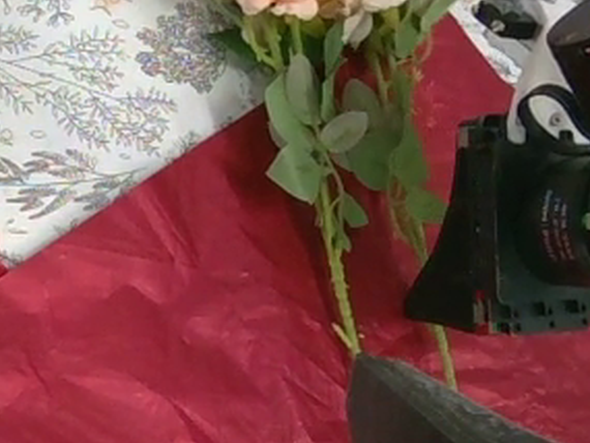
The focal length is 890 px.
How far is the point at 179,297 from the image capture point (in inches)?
17.71

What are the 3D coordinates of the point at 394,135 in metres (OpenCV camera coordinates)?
(0.052, -0.047, 0.516)

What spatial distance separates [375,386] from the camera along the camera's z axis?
0.138 meters

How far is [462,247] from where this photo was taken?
0.454 metres

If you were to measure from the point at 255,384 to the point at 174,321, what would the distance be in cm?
5.1

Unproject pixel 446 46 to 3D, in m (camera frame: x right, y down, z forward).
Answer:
(0.093, -0.111, 0.603)

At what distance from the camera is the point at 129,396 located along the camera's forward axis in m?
0.416

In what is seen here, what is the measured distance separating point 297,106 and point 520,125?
0.115 meters

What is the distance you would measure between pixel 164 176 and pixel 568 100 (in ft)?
0.642

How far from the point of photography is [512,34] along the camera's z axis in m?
0.433

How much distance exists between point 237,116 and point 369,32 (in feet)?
0.291

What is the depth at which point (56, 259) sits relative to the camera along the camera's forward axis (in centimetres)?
42.5

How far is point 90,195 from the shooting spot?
17.80 inches

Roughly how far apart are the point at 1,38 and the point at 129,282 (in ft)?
0.496

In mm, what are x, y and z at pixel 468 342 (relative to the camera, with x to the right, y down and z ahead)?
(93, 68, 517)

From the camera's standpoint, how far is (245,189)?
0.490 m

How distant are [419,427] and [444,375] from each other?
39.2cm

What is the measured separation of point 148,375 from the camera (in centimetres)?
42.5
